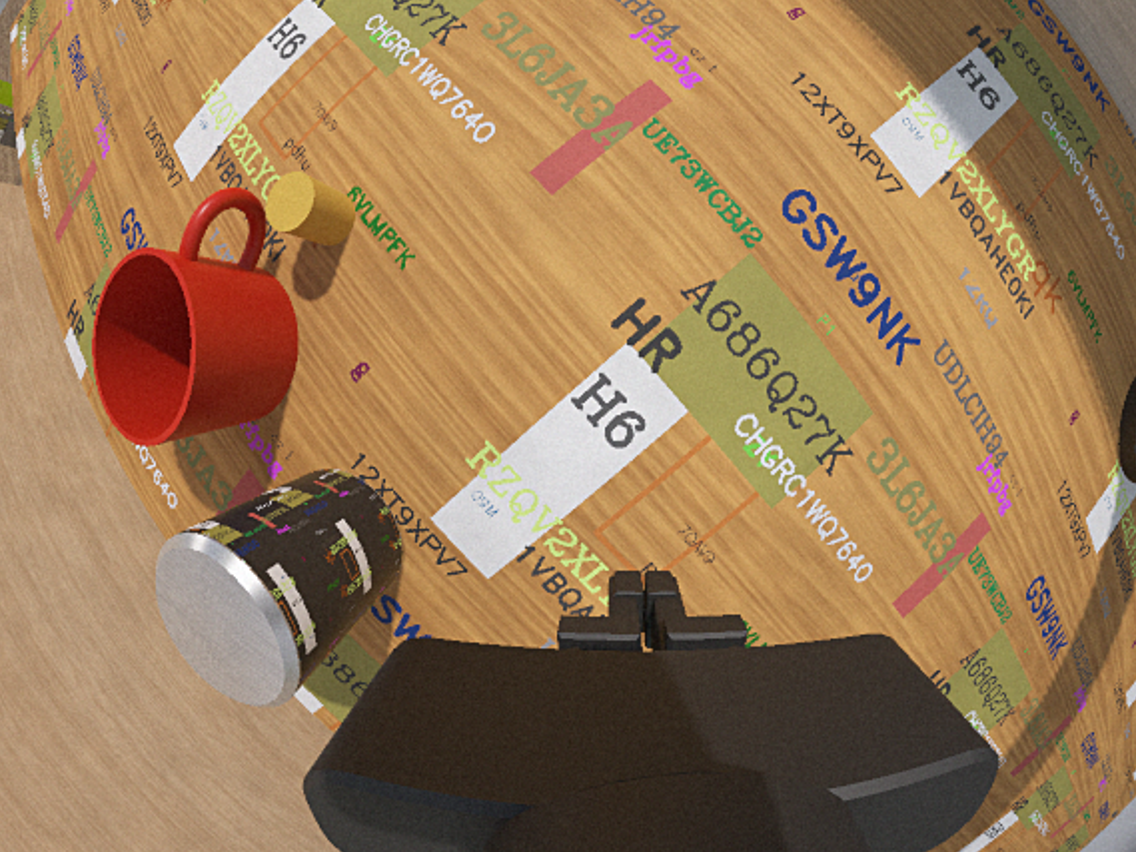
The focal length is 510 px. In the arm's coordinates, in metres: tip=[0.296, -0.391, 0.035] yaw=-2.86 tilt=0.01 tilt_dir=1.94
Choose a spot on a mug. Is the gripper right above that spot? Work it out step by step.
Mug: at (224, 328)
Spot straight below the gripper: (631, 507)
Offset right in the image ≈ -0.175 m
Offset up in the image ≈ 0.083 m
Image right, in the arm's axes = (cos(yaw), sin(yaw)) = (cos(-2.86), sin(-2.86)) = (-0.961, -0.278)
Image up, in the arm's axes = (-sin(yaw), cos(yaw)) = (0.278, -0.961)
Move = offset right × image right + offset up × image up = -0.175 × (-0.961, -0.278) + 0.083 × (0.278, -0.961) = (0.191, -0.031) m
Goal = tip + move = (0.296, -0.391) + (0.191, -0.031) = (0.487, -0.422) m
Distance to move = √(0.191² + (-0.031)²) = 0.193 m
Lined up (within 0.02 m)? 0.193 ≥ 0.02, so no
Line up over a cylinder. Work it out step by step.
Cylinder: at (310, 210)
Spot straight below the gripper: (631, 507)
Offset right in the image ≈ -0.143 m
Offset up in the image ≈ 0.134 m
Image right, in the arm's axes = (cos(yaw), sin(yaw)) = (cos(-2.86), sin(-2.86)) = (-0.961, -0.278)
Image up, in the arm's axes = (-sin(yaw), cos(yaw)) = (0.278, -0.961)
Move = offset right × image right + offset up × image up = -0.143 × (-0.961, -0.278) + 0.134 × (0.278, -0.961) = (0.175, -0.089) m
Goal = tip + move = (0.296, -0.391) + (0.175, -0.089) = (0.471, -0.480) m
Distance to move = √(0.175² + (-0.089)²) = 0.196 m
Lined up to begin with (within 0.02 m)? 0.196 ≥ 0.02, so no
